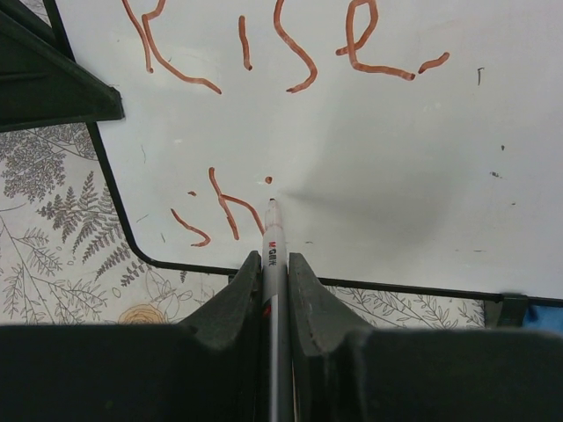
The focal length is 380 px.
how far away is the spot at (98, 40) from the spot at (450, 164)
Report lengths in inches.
approximately 7.2 in
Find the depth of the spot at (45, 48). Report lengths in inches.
approximately 6.9 in
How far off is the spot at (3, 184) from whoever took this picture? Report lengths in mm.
approximately 317 mm
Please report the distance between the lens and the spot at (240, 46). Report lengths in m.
approximately 0.177 m
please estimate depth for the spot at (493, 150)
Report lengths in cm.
approximately 18.2 cm
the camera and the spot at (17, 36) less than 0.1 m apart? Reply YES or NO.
NO
